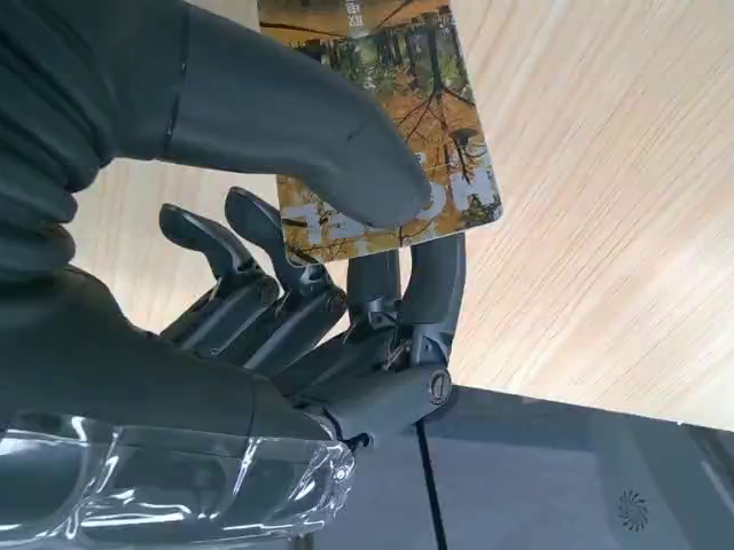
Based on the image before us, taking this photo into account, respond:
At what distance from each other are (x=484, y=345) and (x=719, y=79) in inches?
7.24

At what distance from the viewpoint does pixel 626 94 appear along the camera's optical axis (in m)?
0.208

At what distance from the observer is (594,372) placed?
1.102 feet

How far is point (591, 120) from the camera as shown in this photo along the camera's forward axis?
0.214m

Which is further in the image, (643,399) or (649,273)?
(643,399)

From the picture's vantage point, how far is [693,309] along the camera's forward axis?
1.001ft

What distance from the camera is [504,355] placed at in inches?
12.29

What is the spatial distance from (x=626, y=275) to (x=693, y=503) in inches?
43.82

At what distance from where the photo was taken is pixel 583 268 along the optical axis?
27.2cm

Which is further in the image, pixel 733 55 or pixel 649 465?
pixel 649 465

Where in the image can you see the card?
(407, 126)

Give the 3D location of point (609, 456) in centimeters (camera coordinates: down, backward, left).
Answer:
(47.8, -124.0, -63.7)

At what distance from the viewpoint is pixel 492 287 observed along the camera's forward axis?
0.273 metres

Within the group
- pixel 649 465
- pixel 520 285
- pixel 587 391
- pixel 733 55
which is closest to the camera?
pixel 733 55

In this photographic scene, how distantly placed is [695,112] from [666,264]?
9.5 centimetres

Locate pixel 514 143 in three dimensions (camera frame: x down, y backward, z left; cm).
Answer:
(-5.9, -21.8, -6.6)

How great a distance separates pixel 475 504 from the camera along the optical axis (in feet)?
6.949

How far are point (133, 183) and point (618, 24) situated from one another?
205mm
